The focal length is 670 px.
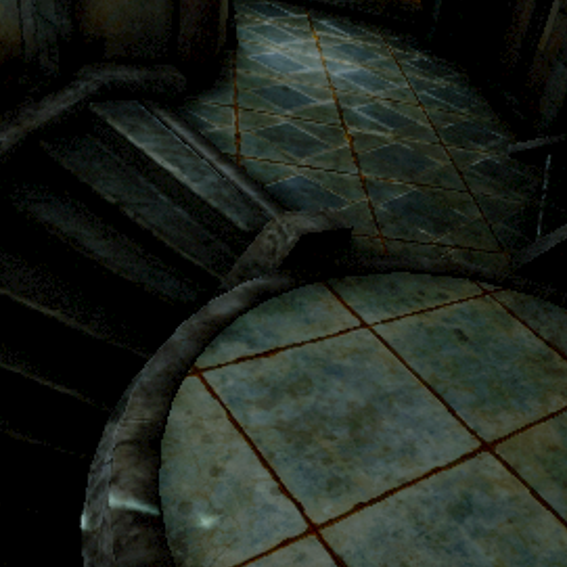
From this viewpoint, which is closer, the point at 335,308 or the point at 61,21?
the point at 335,308

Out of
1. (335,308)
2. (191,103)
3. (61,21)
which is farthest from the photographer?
(191,103)

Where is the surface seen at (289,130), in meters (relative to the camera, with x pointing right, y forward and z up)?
(0.12, 5.88, 1.23)

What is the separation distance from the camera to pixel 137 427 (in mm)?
2902

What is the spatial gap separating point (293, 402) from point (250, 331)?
55 cm

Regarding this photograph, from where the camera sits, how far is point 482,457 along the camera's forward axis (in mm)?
3011

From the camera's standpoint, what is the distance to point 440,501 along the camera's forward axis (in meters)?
2.76

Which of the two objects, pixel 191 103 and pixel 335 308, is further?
pixel 191 103

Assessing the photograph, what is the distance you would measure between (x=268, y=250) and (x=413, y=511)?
192 cm

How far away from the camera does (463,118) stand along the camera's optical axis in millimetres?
7032

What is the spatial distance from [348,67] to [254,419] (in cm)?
549

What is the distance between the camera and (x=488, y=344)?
12.4ft

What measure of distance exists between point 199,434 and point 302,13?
734 centimetres

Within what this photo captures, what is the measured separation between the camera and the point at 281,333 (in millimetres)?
3598

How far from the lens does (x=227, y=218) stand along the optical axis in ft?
14.7

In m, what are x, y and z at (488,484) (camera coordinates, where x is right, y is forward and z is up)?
(0.94, 2.87, -0.93)

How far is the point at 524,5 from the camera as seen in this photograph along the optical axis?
25.2 feet

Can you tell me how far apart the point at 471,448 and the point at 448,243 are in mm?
2011

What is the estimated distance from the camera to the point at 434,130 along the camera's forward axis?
655cm

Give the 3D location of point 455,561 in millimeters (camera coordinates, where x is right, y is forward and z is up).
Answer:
(693, 2508, -1128)

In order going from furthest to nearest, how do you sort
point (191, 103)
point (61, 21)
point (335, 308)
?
point (191, 103)
point (61, 21)
point (335, 308)

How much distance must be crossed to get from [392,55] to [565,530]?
6.85 meters
